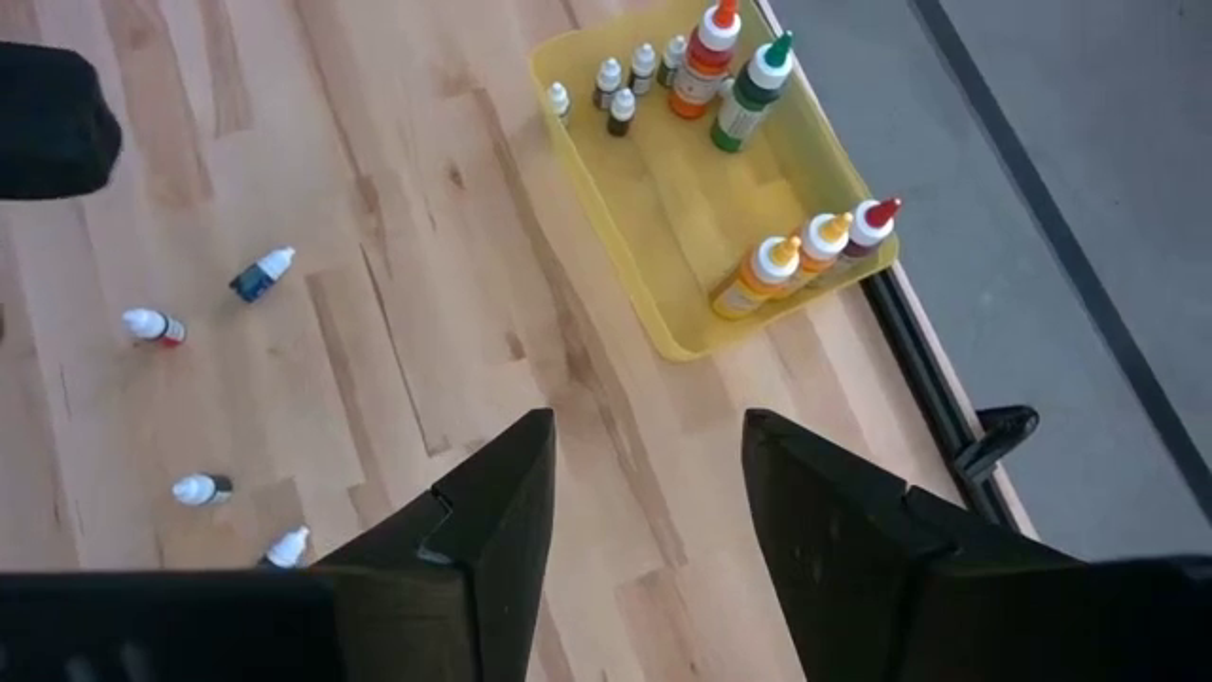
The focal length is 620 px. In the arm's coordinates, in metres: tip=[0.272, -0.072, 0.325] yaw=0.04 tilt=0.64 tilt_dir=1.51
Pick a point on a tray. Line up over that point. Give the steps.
Tray: at (667, 338)
Spot straight below the gripper: (581, 492)
Error right in the image ~ 0.056 m
Error up in the image ~ 0.102 m
Image right, in the arm's axes = (cos(yaw), sin(yaw)) = (cos(0.04), sin(0.04)) = (0.999, 0.040)
Image up, in the arm's axes = (-sin(yaw), cos(yaw)) = (-0.040, 0.999)
Move = error right * image right + error up * image up = 0.056 * (0.999, 0.040) + 0.102 * (-0.040, 0.999) = (0.052, 0.104) m
Target = tip + move = (0.272, -0.072) + (0.052, 0.104) = (0.324, 0.032) m
Length of the move = sqrt(0.052**2 + 0.104**2) = 0.116 m
Lined up before the move (within 0.02 m)? 0.116 >= 0.02, so no
